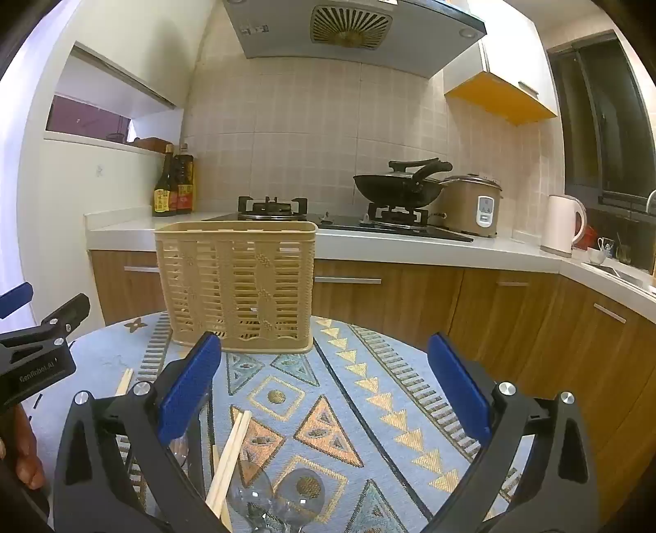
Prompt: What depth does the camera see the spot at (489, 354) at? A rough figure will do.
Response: It's 67 centimetres away.

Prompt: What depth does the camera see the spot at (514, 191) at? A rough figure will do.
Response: It's 111 centimetres away.

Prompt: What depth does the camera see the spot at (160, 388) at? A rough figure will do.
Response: It's 6 centimetres away.

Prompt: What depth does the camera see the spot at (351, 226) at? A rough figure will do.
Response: It's 60 centimetres away.

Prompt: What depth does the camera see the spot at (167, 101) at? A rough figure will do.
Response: It's 74 centimetres away.

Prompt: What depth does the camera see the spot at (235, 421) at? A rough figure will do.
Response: It's 18 centimetres away.

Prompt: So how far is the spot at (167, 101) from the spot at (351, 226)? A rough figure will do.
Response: About 97 centimetres.

